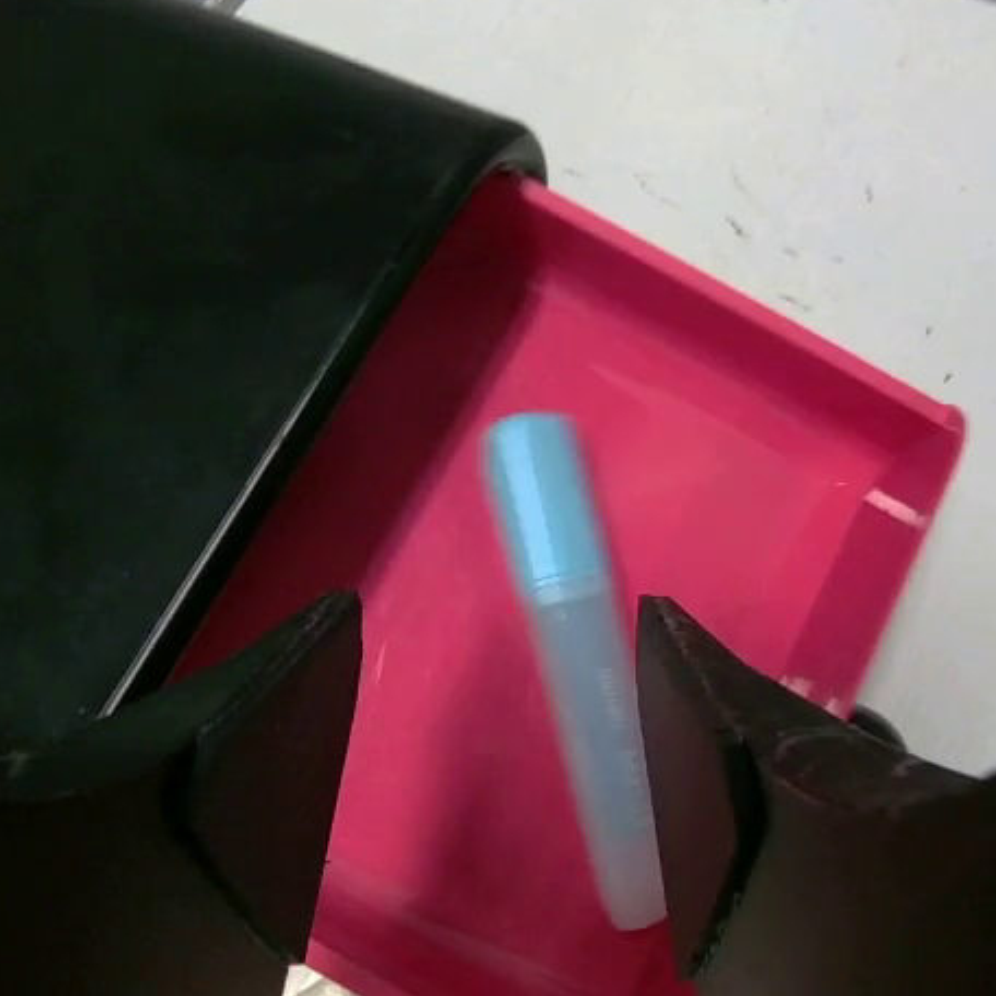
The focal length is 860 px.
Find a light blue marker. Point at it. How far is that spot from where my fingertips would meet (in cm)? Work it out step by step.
Where the fingertips would meet: pixel (494, 614), depth ≈ 14.9 cm
Light blue marker: pixel (575, 662), depth ≈ 19.8 cm
Forward = object depth - fingertip depth = 19.8 - 14.9 = 4.9 cm
Right of the fingertips ≈ 1.7 cm
Down from the fingertips ≈ 1.7 cm
Straight-line distance = sqrt(forward^2 + right^2 + down^2) = sqrt(4.9^2 + 1.7^2 + 1.7^2) = 5.5 cm
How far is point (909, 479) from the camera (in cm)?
21.2
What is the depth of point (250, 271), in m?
0.18
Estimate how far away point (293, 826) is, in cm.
11.0
